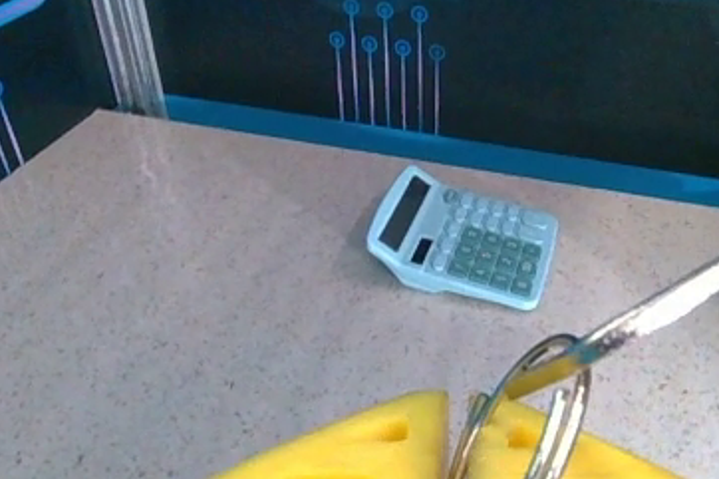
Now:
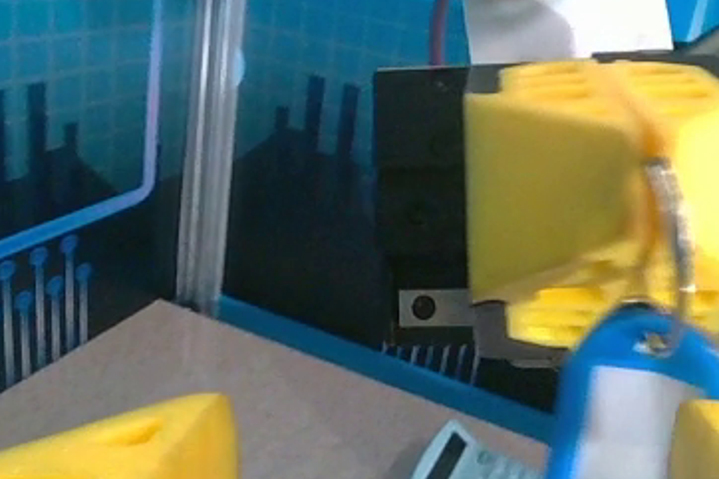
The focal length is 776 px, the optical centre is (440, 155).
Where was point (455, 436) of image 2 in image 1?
[416, 180]
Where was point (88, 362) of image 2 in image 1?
[30, 181]
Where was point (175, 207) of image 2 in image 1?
[87, 9]
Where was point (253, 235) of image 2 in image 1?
[178, 24]
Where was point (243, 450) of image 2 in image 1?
[200, 233]
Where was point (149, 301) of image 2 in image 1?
[87, 112]
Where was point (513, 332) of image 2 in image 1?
moved
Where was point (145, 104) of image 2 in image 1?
out of view
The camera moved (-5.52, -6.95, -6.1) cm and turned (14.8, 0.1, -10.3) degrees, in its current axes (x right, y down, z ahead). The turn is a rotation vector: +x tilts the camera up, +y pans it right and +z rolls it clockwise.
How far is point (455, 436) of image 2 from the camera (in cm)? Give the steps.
In image 1: (416, 180)
Lens distortion: small
Without the rotation = (416, 180) rotated by (-14.8, -0.1, 10.3) degrees = (391, 381)
Parallax in x = 391 - 455 = -64 px
Pixels from centre = 391 - 440 = -49 px
Depth = (focal length * move right - pixels from centre * move ahead) / parallax = (776 * (-5.52) - (-49) * (-6.1)) / (-64) = (-4283.52 - 298.9) / (-64) = -4582.42 / (-64) = 71.6 cm
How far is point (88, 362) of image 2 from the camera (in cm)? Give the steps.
In image 1: (30, 181)
Lens distortion: small
Without the rotation = (30, 181) rotated by (-14.8, -0.1, 10.3) degrees = (-1, 309)
Parallax in x = -1 - 88 = -89 px
Pixels from centre = -1 - 440 = -441 px
Depth = (focal length * move right - pixels from centre * move ahead) / parallax = (776 * (-5.52) - (-441) * (-6.1)) / (-89) = (-4283.52 - 2690.1) / (-89) = -6973.62 / (-89) = 78.4 cm
